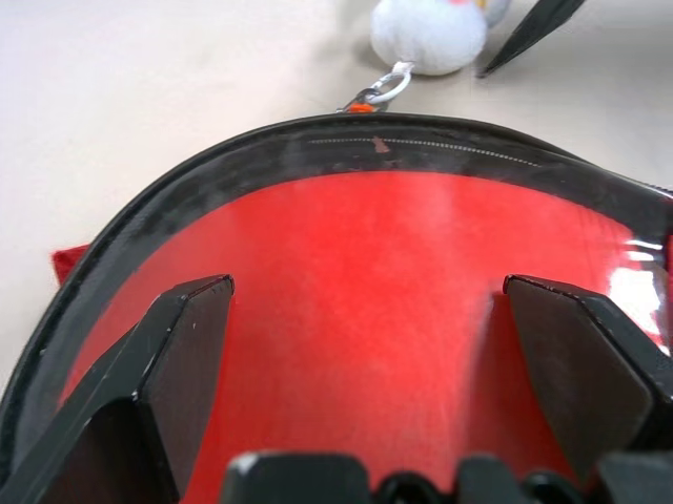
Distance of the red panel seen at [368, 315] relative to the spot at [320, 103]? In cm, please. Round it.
11cm.
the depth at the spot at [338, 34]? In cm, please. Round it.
21cm.
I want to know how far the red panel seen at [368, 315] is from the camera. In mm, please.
107mm.
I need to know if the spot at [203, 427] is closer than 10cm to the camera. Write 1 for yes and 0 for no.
1
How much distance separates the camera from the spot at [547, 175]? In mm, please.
124mm.
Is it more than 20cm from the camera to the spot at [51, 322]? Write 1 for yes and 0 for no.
0
